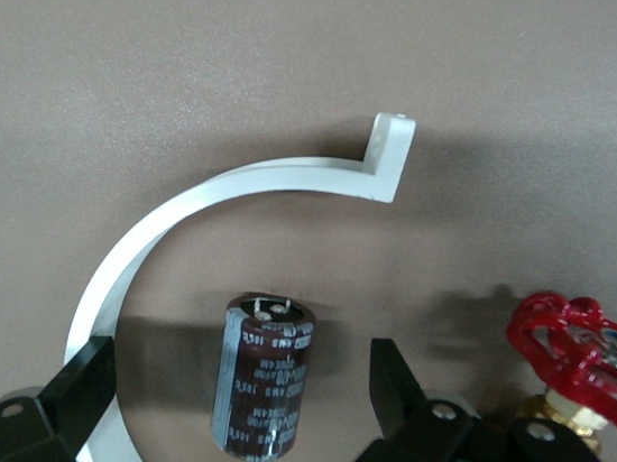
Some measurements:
Question: How much should the hand move up or down, in its own frame, to line up with the red valve in inches? Round it. Digits only. Positive means up.
Answer: 1

Question: Lateral shift needed to align the end effector with the red valve in inches? Round it. Digits only. Use signs: + is right.
Answer: 4

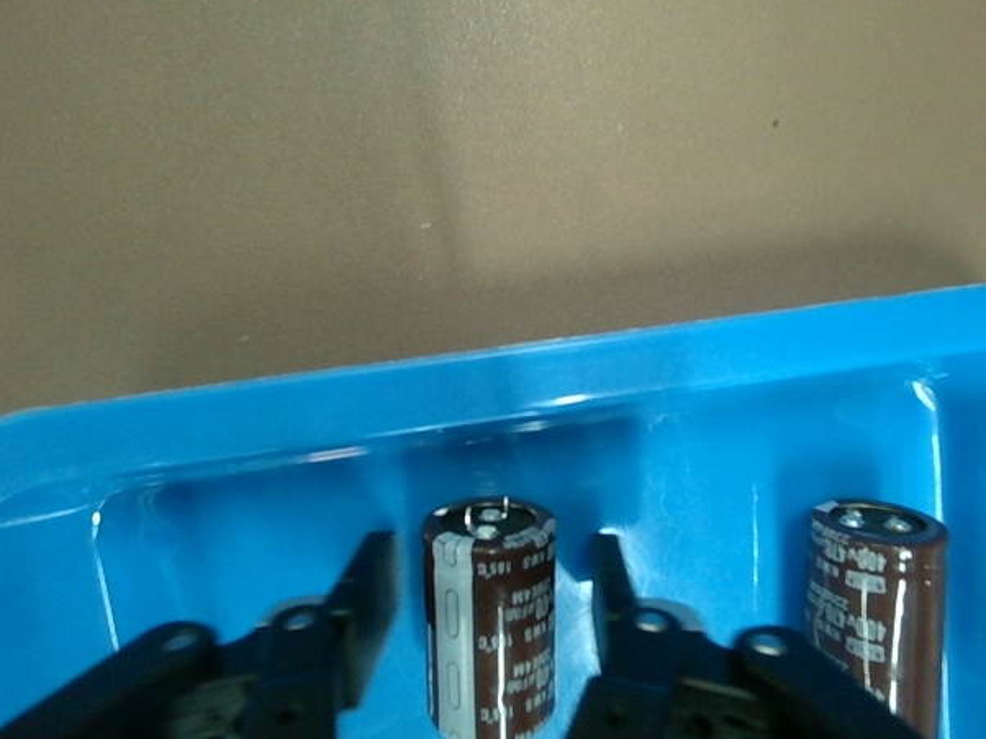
Question: Lateral shift needed to align the end effector with the dark brown electrolytic capacitor at (875, 554) in inches? Round it. Digits only. Use signs: + is right.
Answer: 4

